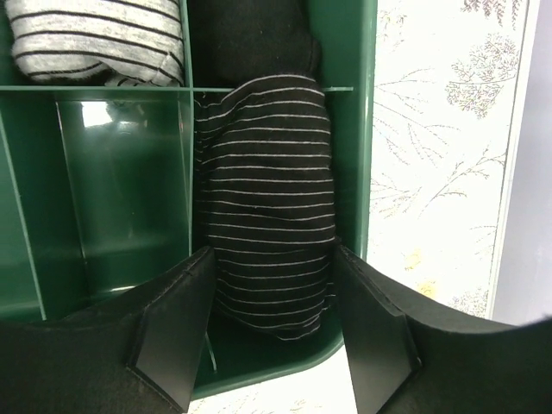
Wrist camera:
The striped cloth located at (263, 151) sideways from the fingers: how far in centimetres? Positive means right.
-0.4

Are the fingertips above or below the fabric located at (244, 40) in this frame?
below

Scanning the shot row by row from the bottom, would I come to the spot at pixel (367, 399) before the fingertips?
yes

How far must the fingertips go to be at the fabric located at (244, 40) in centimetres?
8.7

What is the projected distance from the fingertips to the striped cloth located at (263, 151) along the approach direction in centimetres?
1.9

